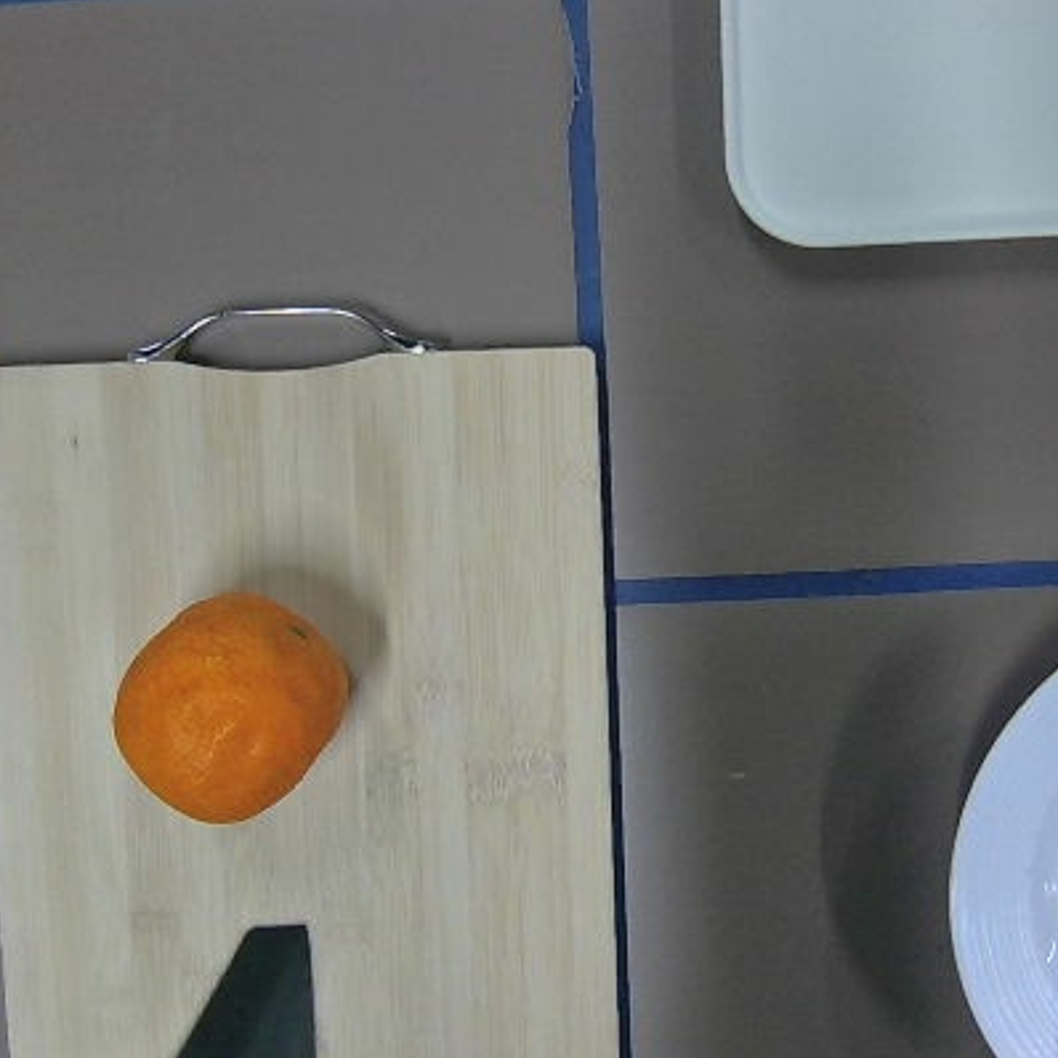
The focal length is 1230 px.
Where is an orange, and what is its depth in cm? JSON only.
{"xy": [232, 705], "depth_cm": 41.9}
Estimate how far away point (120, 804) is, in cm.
48.3
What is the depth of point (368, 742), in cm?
47.6
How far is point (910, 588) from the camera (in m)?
0.474
